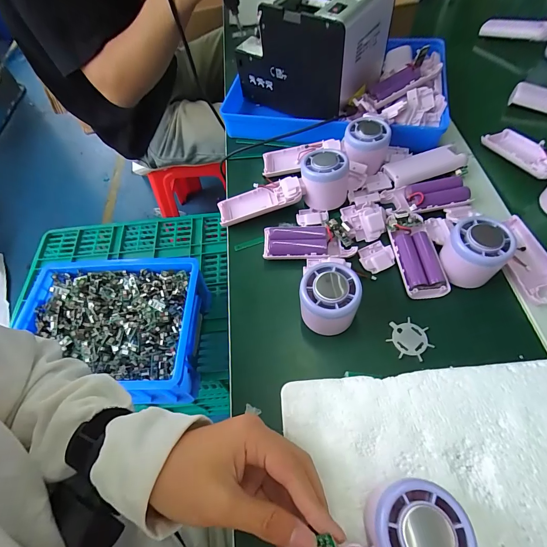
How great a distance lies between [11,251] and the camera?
71.67 inches

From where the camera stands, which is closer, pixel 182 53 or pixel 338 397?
pixel 338 397

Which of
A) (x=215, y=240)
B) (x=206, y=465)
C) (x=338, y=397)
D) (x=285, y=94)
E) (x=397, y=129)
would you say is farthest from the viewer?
(x=215, y=240)

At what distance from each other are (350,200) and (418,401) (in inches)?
9.46

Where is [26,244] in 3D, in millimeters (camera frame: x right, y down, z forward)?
(-1397, -167, 1837)

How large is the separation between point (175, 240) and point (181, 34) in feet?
1.582

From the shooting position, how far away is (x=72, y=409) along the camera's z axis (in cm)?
26.3

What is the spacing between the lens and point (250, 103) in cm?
52.3

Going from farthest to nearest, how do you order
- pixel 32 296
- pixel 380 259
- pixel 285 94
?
pixel 32 296
pixel 285 94
pixel 380 259

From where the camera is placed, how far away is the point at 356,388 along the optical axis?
0.290 metres

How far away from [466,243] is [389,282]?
81 mm

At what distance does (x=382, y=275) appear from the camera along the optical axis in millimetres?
357

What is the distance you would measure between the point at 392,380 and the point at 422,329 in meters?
0.064

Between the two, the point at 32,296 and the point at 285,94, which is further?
the point at 32,296

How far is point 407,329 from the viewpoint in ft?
1.053

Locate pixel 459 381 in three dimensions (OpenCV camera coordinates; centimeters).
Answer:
(16.2, 9.4, 28.3)

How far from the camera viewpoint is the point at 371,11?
0.376 metres

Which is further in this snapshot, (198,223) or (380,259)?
(198,223)

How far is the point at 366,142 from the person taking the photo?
1.290 ft

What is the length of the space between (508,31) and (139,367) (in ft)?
2.886

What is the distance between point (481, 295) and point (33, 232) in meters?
2.193

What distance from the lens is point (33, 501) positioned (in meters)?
0.237

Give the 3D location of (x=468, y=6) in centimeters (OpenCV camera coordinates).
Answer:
(60.4, -82.6, 100.5)
